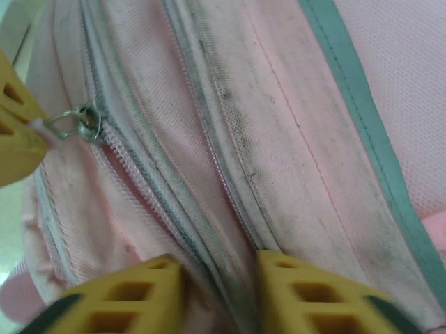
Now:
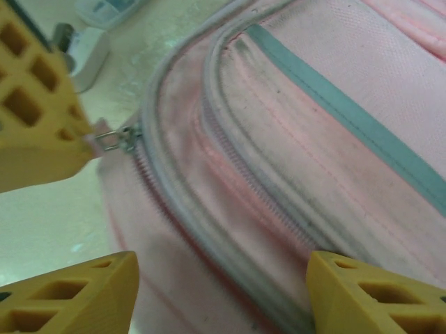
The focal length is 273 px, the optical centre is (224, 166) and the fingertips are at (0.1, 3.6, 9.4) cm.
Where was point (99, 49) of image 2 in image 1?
[11, 24]
